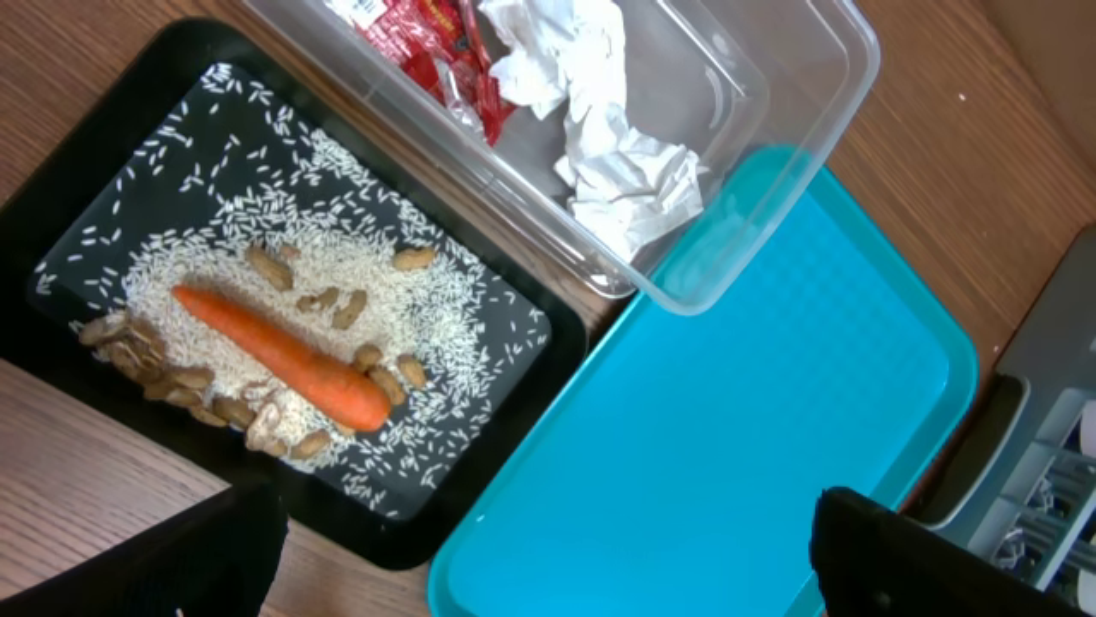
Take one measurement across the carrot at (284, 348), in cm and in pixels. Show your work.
Physical size ≈ 12.1 cm
Edges: (203, 288), (383, 422)
Apparent size = √((383 − 203)² + (422 − 288)²) = 224 px
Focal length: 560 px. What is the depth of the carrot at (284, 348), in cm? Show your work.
Depth = focal length × physical size ÷ apparent size = 560 × 12.1 ÷ 224 = 30.2 cm
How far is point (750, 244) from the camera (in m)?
0.28
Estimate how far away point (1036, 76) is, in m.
0.46
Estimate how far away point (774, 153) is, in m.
0.38
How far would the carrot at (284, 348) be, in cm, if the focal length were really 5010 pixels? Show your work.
Depth = focal length × physical size ÷ apparent size = 5010 × 12.1 ÷ 224 = 270.6 cm
